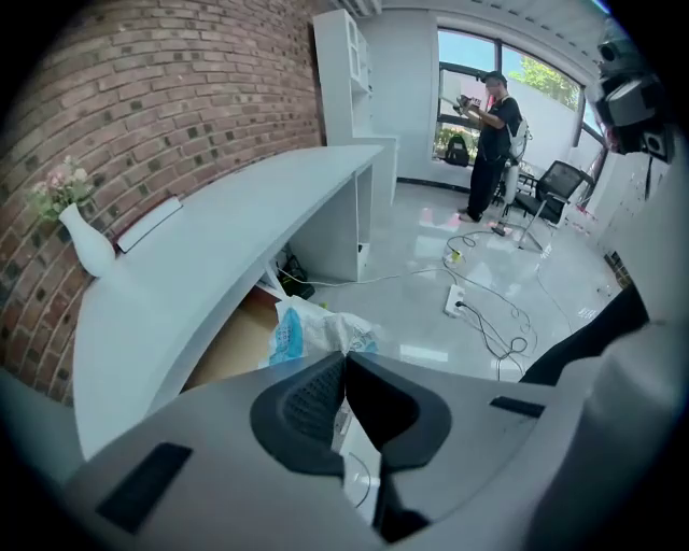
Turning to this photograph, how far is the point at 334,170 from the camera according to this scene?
434 mm

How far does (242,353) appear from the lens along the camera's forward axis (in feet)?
0.98

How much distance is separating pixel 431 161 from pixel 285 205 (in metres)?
2.92

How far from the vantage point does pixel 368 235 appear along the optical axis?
4.013ft

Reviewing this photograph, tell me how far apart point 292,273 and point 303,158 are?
29.49 inches

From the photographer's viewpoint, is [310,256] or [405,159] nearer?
[310,256]

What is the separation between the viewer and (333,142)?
1287mm

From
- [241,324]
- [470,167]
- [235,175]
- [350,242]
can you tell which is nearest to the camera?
[241,324]

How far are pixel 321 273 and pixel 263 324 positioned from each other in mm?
871

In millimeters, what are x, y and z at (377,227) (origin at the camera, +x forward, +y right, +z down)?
(1592, 313, -466)

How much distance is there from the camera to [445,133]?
1960mm

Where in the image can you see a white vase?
(88, 242)

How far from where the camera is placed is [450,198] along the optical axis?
208.7 centimetres

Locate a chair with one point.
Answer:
(552, 182)

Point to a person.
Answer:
[492, 141]

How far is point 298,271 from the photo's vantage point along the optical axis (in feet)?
3.81

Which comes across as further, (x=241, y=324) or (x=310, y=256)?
(x=310, y=256)

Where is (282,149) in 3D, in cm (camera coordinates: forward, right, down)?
(92.1, -43.7, -86.0)

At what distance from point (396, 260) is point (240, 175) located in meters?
1.14

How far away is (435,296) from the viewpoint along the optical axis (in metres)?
1.02

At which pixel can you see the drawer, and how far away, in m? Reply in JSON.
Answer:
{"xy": [233, 348], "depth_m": 0.298}
